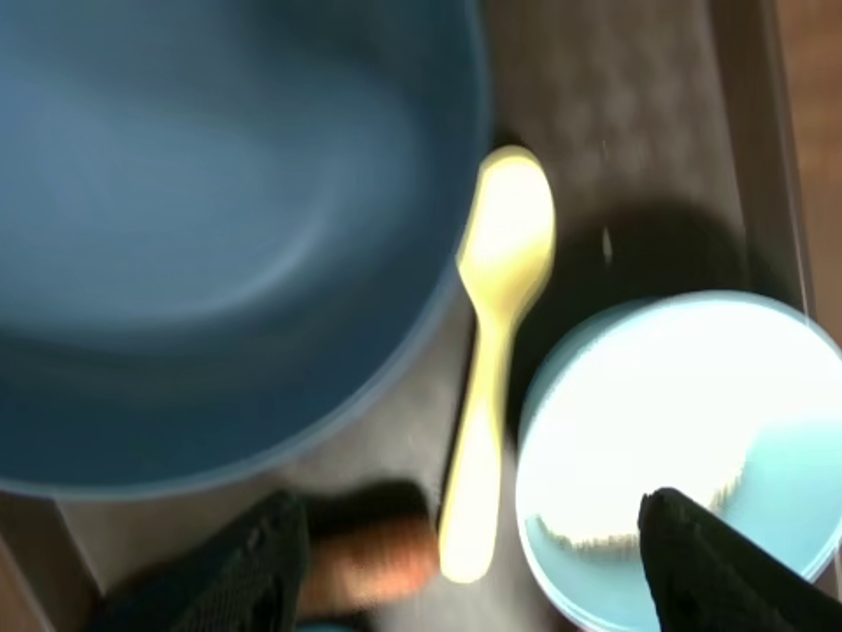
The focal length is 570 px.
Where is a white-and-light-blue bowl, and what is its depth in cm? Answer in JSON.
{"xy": [732, 330], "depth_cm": 19.2}
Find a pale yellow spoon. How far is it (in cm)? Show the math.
Pixel: (506, 255)
Opposite edges: (442, 568), (526, 151)
Span in pixels = √((526 − 442)² + (568 − 151)²) = 425 px
Real span ≈ 15.9 cm
Distance from the camera = focal length × real span ÷ span in pixels = 570 × 15.9 ÷ 425 = 21.3 cm
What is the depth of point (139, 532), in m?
0.209
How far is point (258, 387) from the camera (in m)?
0.178
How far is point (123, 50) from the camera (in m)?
0.175
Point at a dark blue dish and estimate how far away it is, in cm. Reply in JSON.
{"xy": [190, 160], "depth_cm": 18.4}
